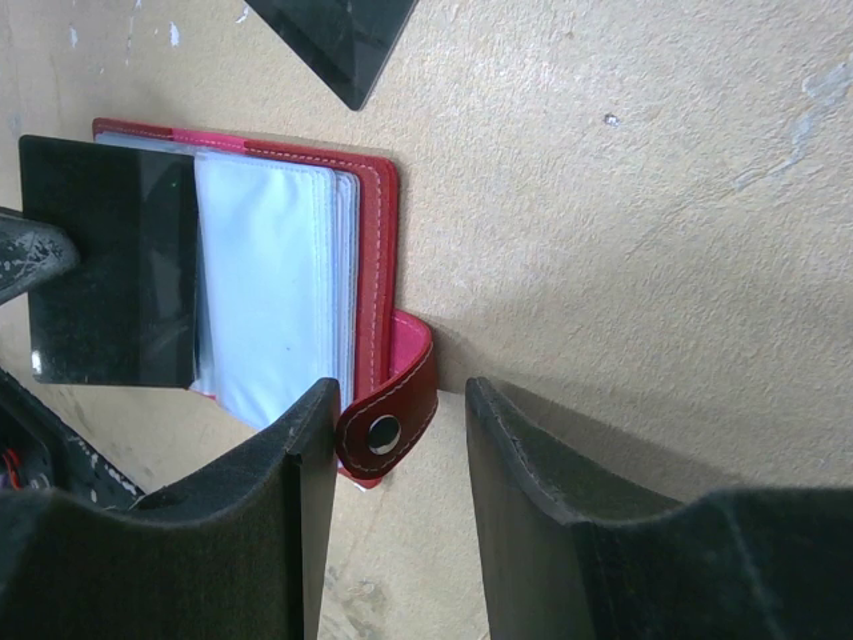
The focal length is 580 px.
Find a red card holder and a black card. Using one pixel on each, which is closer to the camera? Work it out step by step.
Red card holder: at (379, 406), depth: about 13.6 cm
Black card: at (112, 326), depth: about 20.2 cm
Depths: 13.6 < 20.2
Closer: red card holder
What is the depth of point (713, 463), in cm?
12.3
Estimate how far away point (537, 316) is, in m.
0.139
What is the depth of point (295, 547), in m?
0.087
